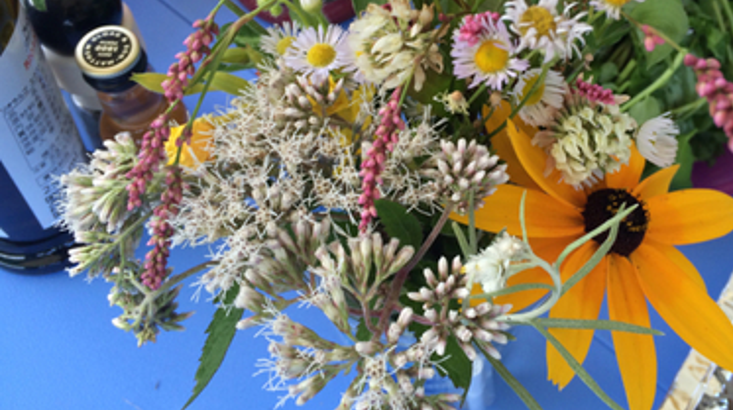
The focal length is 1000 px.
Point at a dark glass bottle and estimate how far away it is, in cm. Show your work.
Location: (118, 85)
Edge pixels: (93, 30), (146, 130)
Span in pixels = √((146 − 93)² + (130 − 30)²) = 113 px
Real span ≈ 4.2 cm
Depth = focal length × real span / span in pixels = 1000 × 4.2 / 113 = 37.2 cm
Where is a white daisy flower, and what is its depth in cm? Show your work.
Location: (547, 26)
Edge pixels: (507, 2), (578, 44)
Span in pixels = √((578 − 507)² + (44 − 2)²) = 82 px
Real span ≈ 2.1 cm
Depth = focal length × real span / span in pixels = 1000 × 2.1 / 82 = 25.6 cm
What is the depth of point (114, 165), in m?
0.268
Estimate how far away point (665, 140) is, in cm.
29.1
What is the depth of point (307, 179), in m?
0.275
